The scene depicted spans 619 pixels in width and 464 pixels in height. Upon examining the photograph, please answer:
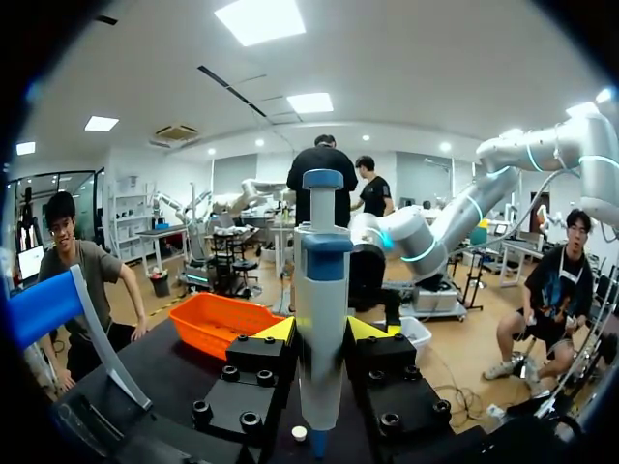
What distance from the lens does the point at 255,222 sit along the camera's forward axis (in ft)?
15.957

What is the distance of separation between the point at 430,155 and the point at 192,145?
18.923ft

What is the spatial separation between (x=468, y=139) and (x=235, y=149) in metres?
5.363

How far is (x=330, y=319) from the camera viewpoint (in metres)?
0.084

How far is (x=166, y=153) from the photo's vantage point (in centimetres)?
371.2

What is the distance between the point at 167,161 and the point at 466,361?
6.537m

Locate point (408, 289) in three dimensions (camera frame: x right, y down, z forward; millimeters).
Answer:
(977, 524, 2050)

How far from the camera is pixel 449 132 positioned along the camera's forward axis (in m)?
2.852

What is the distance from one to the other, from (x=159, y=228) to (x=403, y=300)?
12.682 feet

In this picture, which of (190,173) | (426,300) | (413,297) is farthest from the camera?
(190,173)

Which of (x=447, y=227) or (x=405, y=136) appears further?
(x=405, y=136)

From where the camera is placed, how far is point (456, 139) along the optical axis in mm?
2967

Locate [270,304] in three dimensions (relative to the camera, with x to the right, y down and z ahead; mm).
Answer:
(-542, 709, 2173)

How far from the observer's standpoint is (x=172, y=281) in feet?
8.106

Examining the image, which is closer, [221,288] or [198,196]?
[221,288]

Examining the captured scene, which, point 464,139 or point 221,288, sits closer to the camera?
point 221,288

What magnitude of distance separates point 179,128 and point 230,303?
3.837m

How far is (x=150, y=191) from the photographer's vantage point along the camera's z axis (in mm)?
3538

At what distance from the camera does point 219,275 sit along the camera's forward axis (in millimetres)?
2374

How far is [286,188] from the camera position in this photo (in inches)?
71.46

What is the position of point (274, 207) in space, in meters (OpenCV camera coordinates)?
(-1.020, -0.779, 4.566)

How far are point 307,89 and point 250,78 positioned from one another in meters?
0.764

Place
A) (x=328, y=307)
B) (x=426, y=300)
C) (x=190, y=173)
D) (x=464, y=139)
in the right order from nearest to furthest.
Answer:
(x=328, y=307) → (x=426, y=300) → (x=464, y=139) → (x=190, y=173)
